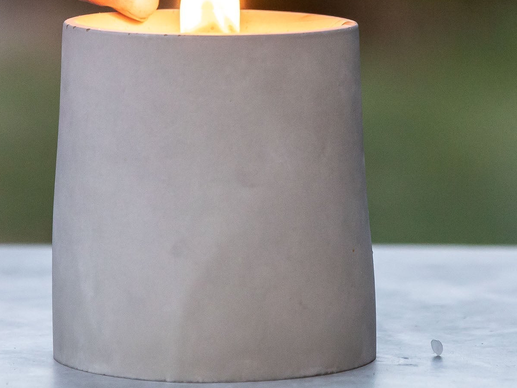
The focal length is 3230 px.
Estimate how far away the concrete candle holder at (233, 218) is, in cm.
122.2
